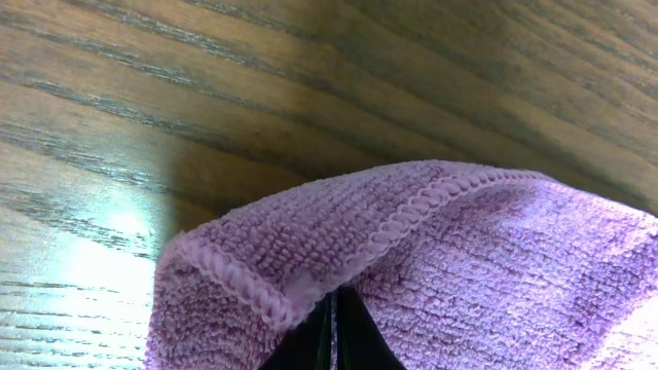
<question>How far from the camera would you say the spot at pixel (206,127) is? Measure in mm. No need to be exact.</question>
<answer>About 81 mm.</answer>
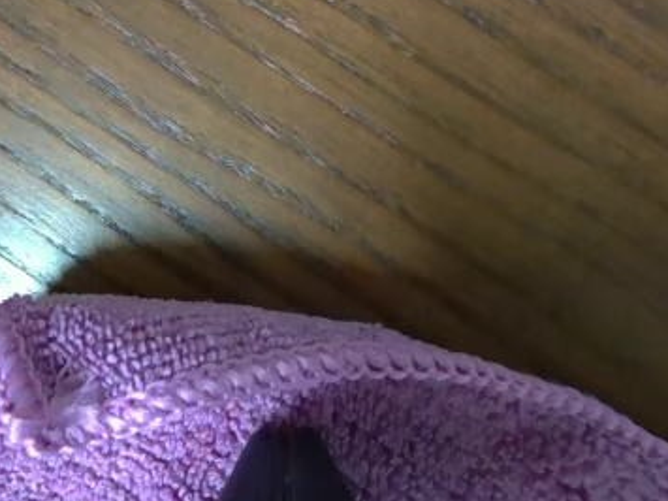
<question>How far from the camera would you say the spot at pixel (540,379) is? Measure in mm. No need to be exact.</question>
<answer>About 95 mm.</answer>
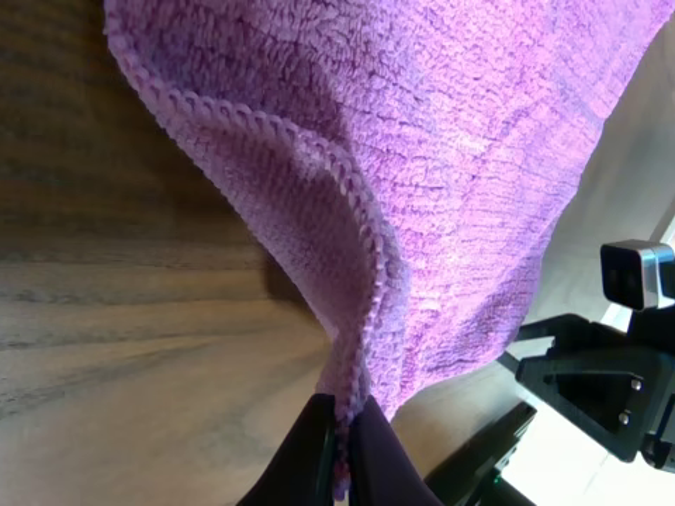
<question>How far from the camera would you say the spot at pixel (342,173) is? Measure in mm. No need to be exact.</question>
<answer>About 96 mm.</answer>
